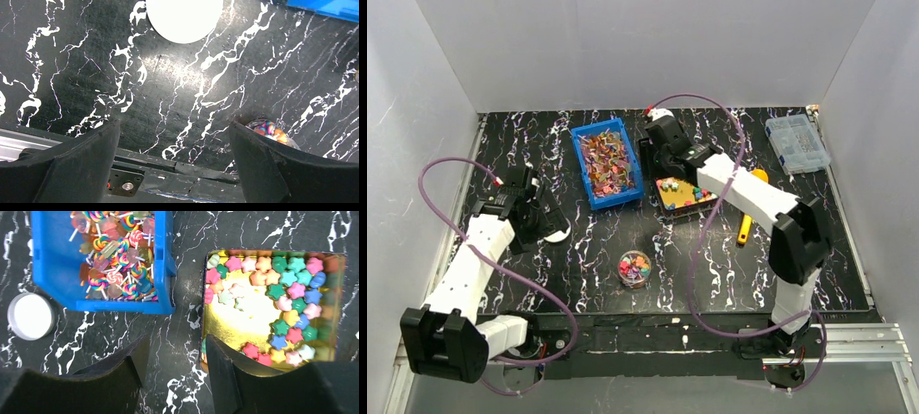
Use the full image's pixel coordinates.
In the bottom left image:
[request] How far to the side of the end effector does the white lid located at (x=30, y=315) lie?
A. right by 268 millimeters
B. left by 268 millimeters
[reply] B. left by 268 millimeters
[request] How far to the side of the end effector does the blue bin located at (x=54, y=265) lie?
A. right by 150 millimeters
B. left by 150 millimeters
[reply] B. left by 150 millimeters
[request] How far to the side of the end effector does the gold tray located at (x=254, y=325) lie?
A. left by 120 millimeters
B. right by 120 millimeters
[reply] B. right by 120 millimeters
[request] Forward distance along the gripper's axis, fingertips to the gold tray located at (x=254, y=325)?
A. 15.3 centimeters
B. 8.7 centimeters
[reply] B. 8.7 centimeters
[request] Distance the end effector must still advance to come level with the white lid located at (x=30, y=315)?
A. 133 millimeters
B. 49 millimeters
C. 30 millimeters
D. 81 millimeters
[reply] A. 133 millimeters
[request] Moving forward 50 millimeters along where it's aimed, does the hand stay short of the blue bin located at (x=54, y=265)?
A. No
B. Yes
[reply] B. Yes
